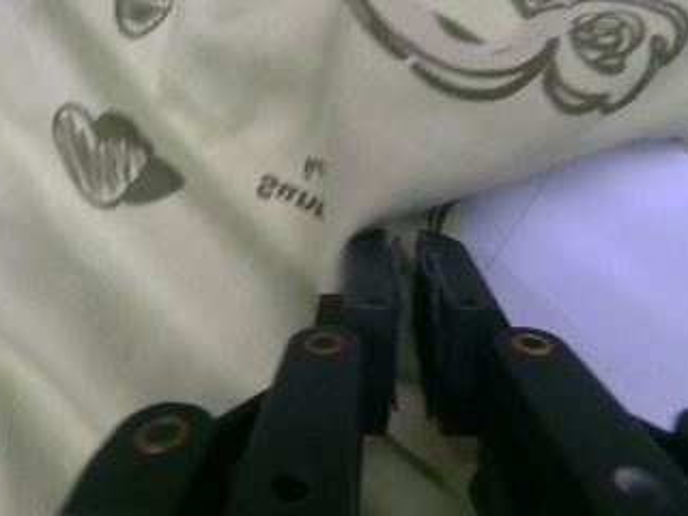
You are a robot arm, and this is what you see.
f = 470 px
the point at x=293, y=196 depth from viewpoint: 11.2cm
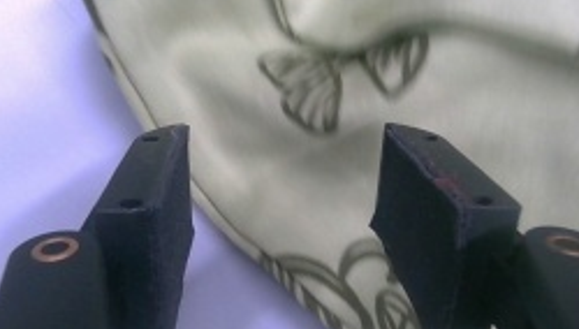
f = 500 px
the point at x=100, y=225 depth from viewpoint: 7.4cm
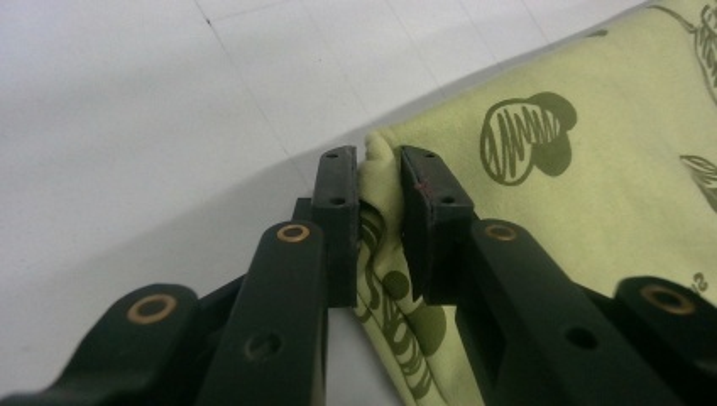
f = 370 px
the point at x=438, y=120 depth from viewpoint: 10.7cm
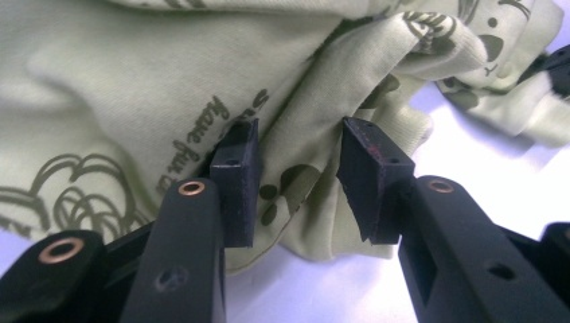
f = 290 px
the point at x=514, y=174 depth from viewpoint: 15.7cm
